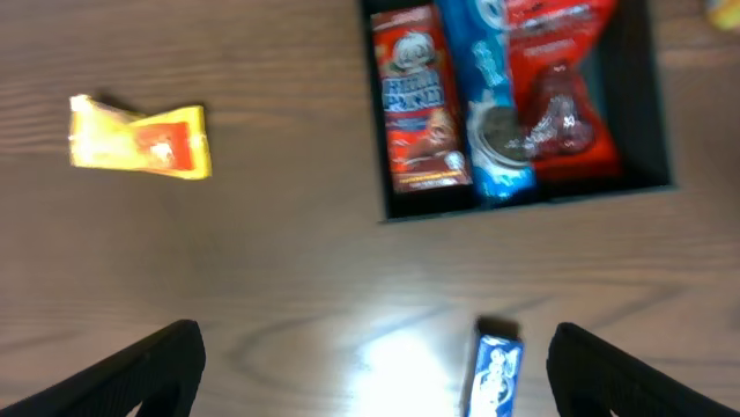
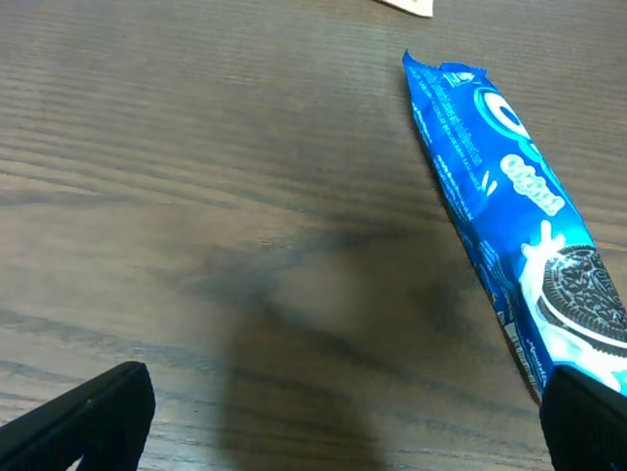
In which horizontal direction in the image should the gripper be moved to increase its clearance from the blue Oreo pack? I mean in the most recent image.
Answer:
Left
